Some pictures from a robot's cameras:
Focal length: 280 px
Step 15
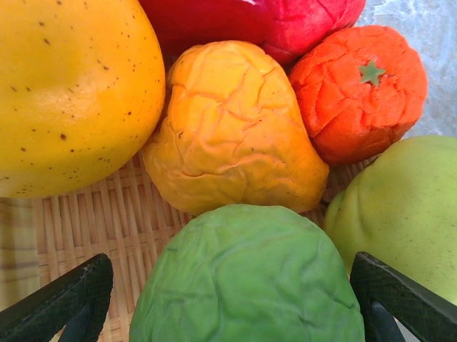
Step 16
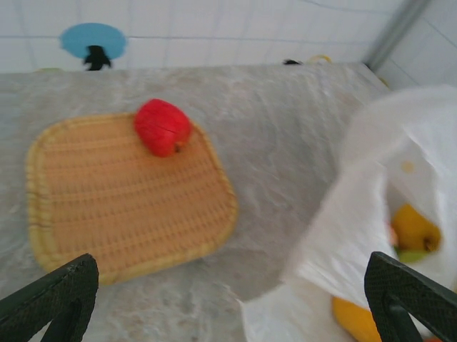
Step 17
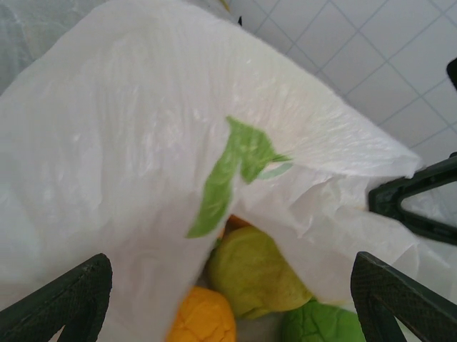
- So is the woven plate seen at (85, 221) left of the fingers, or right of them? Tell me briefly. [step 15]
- Left for the woven plate seen at (85, 221).
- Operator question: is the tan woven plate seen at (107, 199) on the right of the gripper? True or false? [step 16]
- False.
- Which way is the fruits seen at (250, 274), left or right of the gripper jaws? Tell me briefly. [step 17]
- Right, that's it.
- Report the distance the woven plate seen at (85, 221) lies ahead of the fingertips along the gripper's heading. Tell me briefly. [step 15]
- The woven plate seen at (85, 221): 2.7 cm.
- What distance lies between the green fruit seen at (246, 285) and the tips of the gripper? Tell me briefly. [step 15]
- Around 3.2 cm, I'd say.
